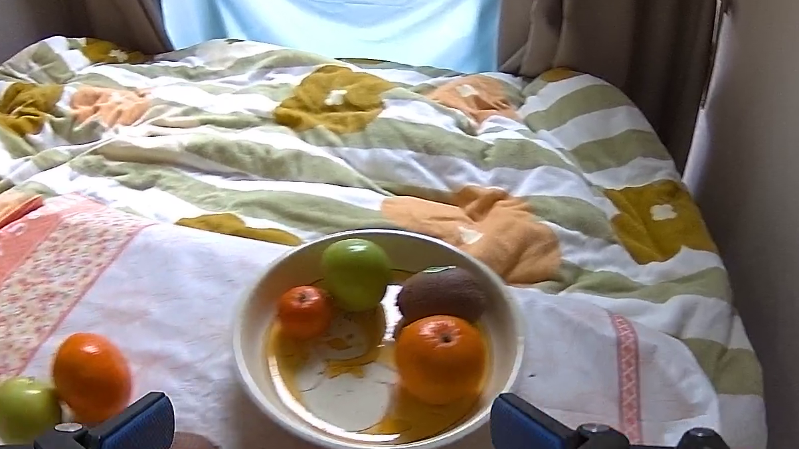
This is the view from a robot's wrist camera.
- Hey, which is nearer the camera, the striped floral quilt at pixel 388,138 or the kiwi at pixel 442,294?
- the kiwi
- Hey, which is nearer the camera, the green apple at pixel 356,274 or the large orange at pixel 441,360?
- the large orange
- Hey, which is nearer the camera, the cream bowl at pixel 511,331 or the white towel at pixel 188,297?
- the cream bowl
- I'm curious how wide the small mandarin at pixel 305,311 is. A rough figure will do. Don't use digits.
- four centimetres
- Work out how far the large orange at pixel 441,360 is from the green apple at pixel 356,274. A rough figure will do. Don't use digits.
- nine centimetres
